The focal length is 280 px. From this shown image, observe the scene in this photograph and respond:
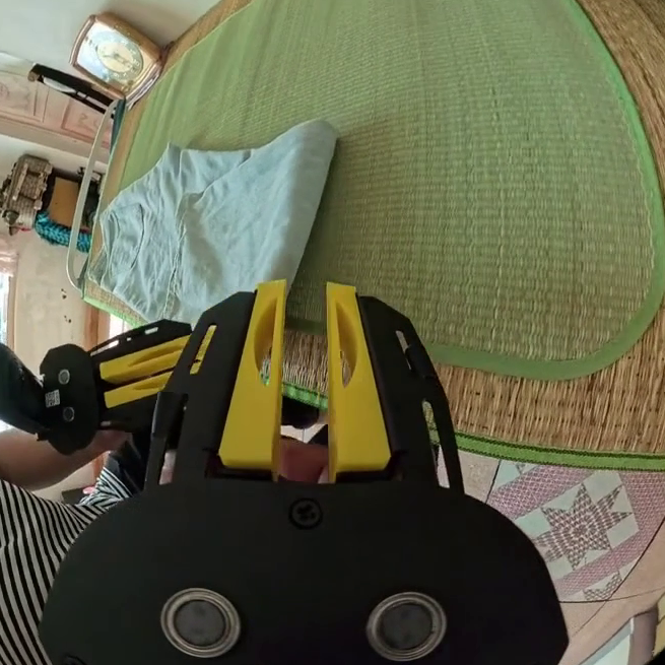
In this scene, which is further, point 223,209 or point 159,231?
point 159,231

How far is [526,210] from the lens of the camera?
169 millimetres

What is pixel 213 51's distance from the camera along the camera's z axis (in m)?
0.40

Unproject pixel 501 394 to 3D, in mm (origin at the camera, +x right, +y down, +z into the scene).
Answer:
(123, 48, 188)

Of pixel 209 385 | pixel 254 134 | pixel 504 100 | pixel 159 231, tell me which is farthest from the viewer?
pixel 159 231

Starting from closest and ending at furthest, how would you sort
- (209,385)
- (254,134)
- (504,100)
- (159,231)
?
1. (209,385)
2. (504,100)
3. (254,134)
4. (159,231)

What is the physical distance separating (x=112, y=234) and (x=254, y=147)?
534mm

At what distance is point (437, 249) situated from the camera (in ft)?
0.69

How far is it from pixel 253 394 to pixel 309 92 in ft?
1.23

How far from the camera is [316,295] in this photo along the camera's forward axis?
0.879ft

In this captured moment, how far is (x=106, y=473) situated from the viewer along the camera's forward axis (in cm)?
37.6

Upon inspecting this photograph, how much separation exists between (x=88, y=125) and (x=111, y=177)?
101.6cm

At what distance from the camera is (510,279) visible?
0.18m

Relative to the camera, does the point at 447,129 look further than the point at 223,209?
No

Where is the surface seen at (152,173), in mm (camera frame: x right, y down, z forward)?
(-368, -320, 449)

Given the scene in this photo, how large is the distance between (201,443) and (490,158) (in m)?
0.26

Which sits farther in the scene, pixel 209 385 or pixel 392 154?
pixel 392 154

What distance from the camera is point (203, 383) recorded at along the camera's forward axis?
7.4cm

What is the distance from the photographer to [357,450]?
6.7 centimetres

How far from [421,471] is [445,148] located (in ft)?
0.80

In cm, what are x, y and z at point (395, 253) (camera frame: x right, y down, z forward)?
(5.3, -6.5, 22.9)

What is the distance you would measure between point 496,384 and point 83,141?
254.4 cm

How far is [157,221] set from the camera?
0.45 meters
